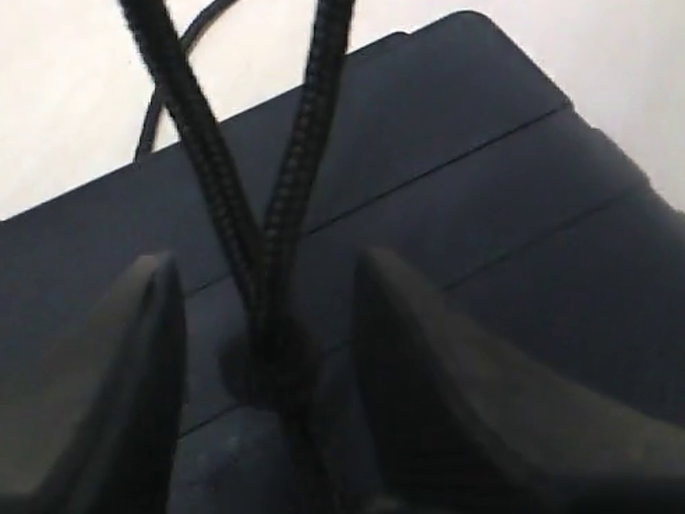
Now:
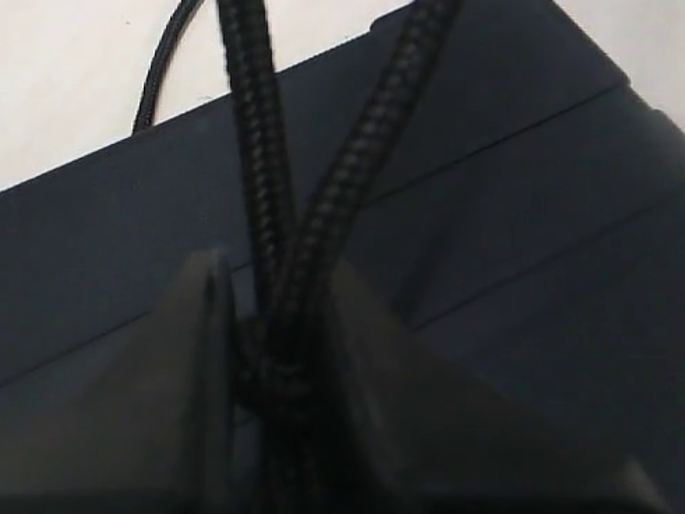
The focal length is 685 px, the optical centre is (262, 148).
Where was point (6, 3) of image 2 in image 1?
[19, 46]
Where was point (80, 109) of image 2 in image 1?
[86, 141]
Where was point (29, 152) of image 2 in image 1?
[41, 181]
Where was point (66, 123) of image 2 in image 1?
[74, 154]
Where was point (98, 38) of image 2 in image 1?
[103, 75]
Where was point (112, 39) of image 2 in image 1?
[115, 76]
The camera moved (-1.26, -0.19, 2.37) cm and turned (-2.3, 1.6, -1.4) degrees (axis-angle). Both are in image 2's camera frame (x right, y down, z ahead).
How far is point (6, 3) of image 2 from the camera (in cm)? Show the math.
In image 1: (19, 46)
Lens distortion: small
Corrected for the turn = (19, 46) rotated by (2.3, -1.6, 1.4) degrees = (-2, 10)
Parallax in x = -2 - 6 = -8 px, too small to triangulate
Estimated depth ~ 33.0 cm
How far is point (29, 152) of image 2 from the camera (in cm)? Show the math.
In image 1: (41, 181)
Lens distortion: small
Corrected for the turn = (41, 181) rotated by (2.3, -1.6, 1.4) degrees = (19, 148)
Parallax in x = 19 - 29 = -10 px
Pixels from centre = 19 - 262 = -243 px
Depth = (focal length * move right - pixels from centre * move ahead) / parallax = (685 * (-1.26) - (-243) * 2.37) / (-10) = (-863.1 - (-575.91)) / (-10) = -287.19 / (-10) = 28.7 cm
